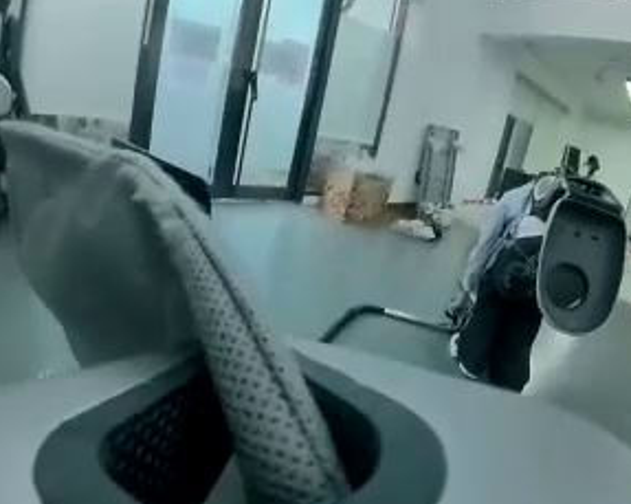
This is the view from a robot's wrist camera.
Which of the surface at (473, 93) and the surface at (238, 181) is at the front, depth-wise? the surface at (238, 181)
Which of the surface at (117, 115) and the surface at (322, 128) is at the front, depth-wise? the surface at (117, 115)
Which of the surface at (31, 1) and the surface at (410, 1) is at the front, depth-wise? the surface at (31, 1)
Estimate the distance from the camera to the surface at (374, 148). 12.7 feet
How far is the surface at (322, 128) to the surface at (374, 148)? 2.6 feet
